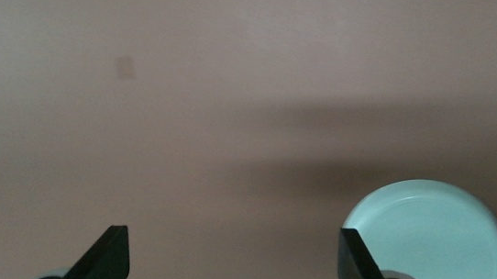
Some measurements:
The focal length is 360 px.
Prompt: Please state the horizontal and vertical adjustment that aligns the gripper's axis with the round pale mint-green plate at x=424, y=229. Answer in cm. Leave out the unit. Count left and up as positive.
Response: -19.2, -9.7

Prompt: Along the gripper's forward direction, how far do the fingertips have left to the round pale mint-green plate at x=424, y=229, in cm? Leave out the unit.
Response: 21.3

